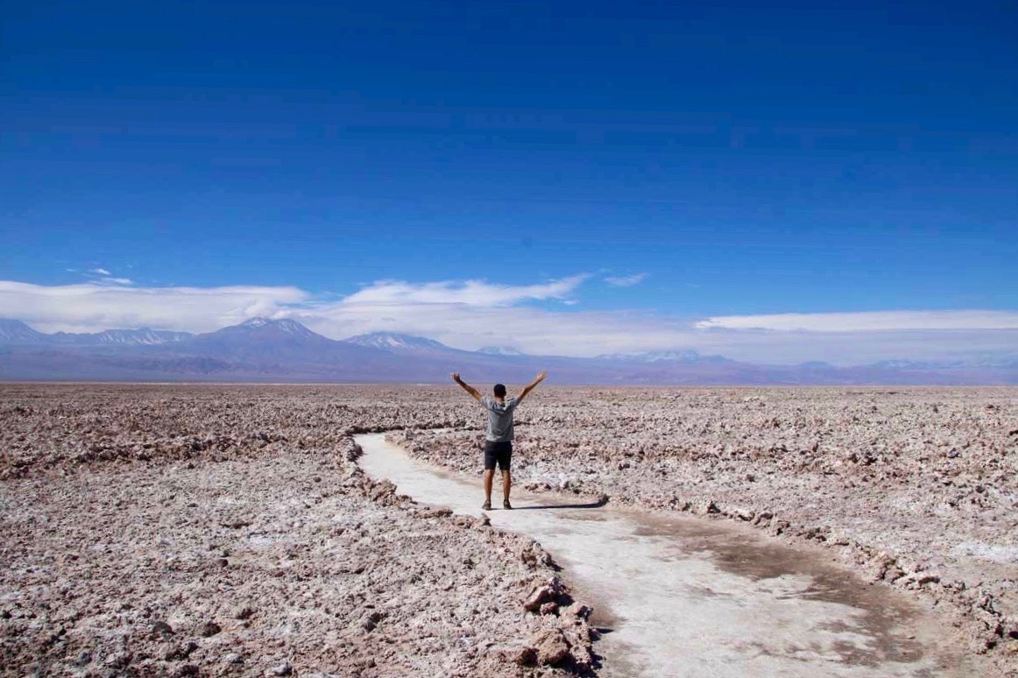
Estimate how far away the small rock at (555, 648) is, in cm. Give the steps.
Endpoints: (554, 629), (554, 666)
Physical size ≈ 29.8 cm
Apparent size = 666 - 629 = 37 px
Focal length ≈ 760 px
Depth = focal length * physical size / apparent size = 760 * 29.8 / 37 = 612.1 cm
